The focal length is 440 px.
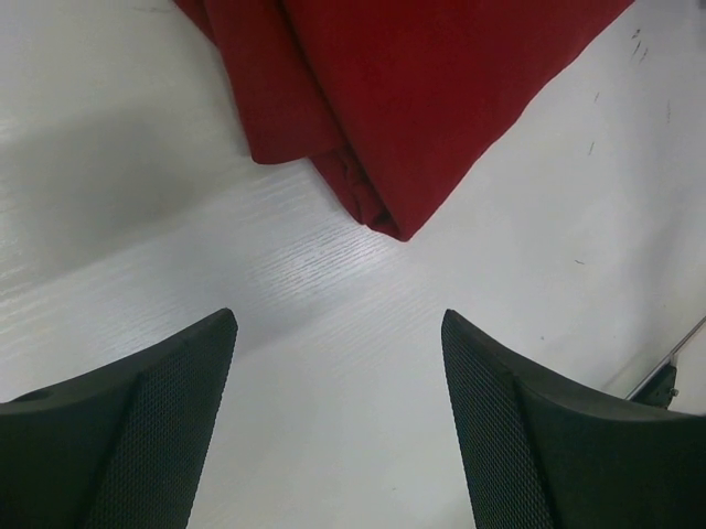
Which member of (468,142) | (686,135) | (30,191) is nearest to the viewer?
(30,191)

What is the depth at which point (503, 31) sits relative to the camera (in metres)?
0.19

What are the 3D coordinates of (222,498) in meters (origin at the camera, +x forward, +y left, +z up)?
(0.231, 0.070, -0.124)

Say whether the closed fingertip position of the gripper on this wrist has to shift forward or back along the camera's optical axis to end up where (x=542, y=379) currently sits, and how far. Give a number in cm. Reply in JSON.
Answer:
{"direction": "back", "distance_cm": 6.2}

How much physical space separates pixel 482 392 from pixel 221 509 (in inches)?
7.67

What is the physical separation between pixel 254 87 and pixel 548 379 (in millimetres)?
133

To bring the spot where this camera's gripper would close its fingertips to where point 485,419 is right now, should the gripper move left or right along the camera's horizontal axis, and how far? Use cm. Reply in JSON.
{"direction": "right", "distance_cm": 3.7}

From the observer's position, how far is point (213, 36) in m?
0.16

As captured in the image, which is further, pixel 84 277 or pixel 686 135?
pixel 686 135

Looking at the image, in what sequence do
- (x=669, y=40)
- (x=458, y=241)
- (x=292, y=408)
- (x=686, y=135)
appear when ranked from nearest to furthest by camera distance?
(x=292, y=408) < (x=458, y=241) < (x=669, y=40) < (x=686, y=135)

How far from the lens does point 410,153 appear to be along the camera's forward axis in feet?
0.62

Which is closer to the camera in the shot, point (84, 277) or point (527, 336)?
point (84, 277)

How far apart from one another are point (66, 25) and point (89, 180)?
5.0cm

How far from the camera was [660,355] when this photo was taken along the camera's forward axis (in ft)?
1.80

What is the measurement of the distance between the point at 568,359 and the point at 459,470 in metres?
0.15

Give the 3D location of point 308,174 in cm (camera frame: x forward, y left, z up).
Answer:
(20.5, 2.1, 4.4)

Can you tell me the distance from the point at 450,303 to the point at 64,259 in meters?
0.22

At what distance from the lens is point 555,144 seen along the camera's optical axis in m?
0.30

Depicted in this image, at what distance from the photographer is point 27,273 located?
0.15m

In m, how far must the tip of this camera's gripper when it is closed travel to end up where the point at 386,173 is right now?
0.07

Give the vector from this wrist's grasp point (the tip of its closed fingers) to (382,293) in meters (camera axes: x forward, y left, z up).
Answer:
(0.103, -0.023, 0.002)

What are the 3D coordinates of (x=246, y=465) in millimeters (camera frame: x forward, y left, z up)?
(233, 58, -107)

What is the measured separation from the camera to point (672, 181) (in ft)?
1.40

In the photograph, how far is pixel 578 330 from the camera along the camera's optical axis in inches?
15.91

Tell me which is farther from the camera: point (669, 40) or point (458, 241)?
point (669, 40)

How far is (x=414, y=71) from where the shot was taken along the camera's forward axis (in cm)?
17.6

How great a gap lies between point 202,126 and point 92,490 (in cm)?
14.0
